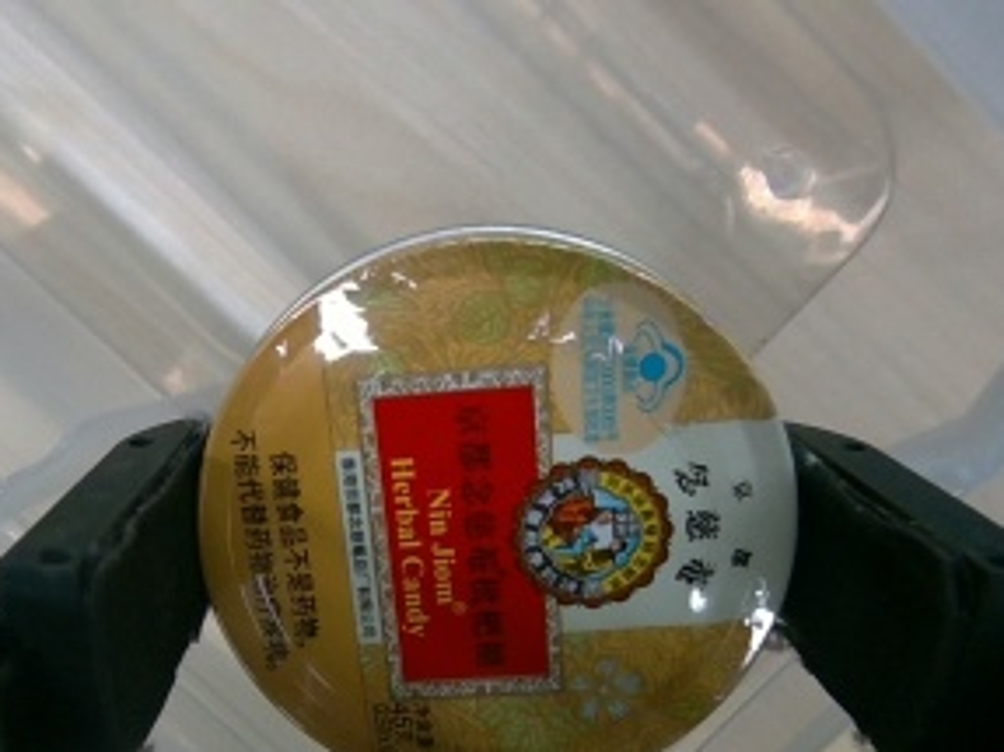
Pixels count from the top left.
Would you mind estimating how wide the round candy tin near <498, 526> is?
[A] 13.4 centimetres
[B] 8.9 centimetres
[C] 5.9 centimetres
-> C
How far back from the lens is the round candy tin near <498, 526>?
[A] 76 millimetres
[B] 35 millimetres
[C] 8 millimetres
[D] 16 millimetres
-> A
